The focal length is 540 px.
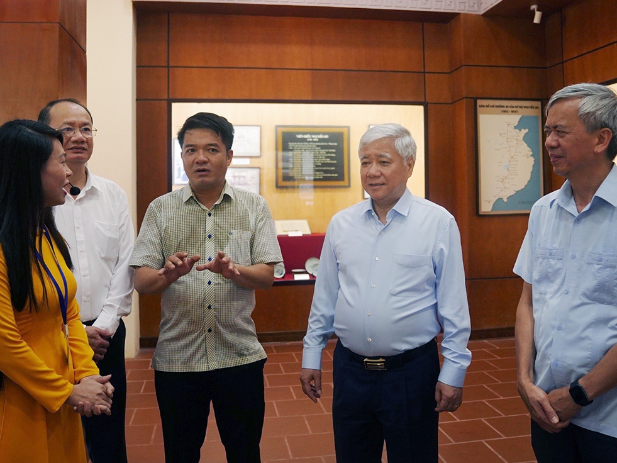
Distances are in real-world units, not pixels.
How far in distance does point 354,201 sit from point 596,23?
3139mm

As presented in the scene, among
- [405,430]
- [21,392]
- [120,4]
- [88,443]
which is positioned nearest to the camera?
[21,392]

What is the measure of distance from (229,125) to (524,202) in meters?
4.89

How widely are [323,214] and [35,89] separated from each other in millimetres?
3857

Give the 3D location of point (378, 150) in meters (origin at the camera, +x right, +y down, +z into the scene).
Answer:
(0.28, -0.33, 2.19)

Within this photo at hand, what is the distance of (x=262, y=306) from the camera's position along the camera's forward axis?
620 cm

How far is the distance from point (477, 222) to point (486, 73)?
1706mm

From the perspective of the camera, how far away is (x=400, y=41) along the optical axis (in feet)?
20.9

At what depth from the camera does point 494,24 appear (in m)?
6.16

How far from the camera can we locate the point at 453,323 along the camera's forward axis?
210 centimetres

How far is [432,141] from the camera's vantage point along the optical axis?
6439mm

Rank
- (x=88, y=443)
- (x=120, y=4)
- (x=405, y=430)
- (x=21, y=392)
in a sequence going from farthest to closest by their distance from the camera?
(x=120, y=4) > (x=88, y=443) > (x=405, y=430) > (x=21, y=392)

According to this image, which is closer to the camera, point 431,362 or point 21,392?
point 21,392

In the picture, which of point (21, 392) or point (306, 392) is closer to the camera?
point (21, 392)

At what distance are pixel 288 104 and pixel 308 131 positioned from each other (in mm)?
389

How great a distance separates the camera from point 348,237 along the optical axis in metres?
2.28

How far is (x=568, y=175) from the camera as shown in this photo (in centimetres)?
184

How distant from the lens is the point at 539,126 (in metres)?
6.32

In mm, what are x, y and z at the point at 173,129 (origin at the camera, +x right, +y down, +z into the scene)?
(-1495, -1138, 6114)

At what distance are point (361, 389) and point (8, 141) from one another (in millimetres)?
1474

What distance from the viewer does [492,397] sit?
13.9 ft

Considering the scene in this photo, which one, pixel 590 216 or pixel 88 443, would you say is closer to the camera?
pixel 590 216

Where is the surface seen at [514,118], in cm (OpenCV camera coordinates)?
(239, -131, 625)
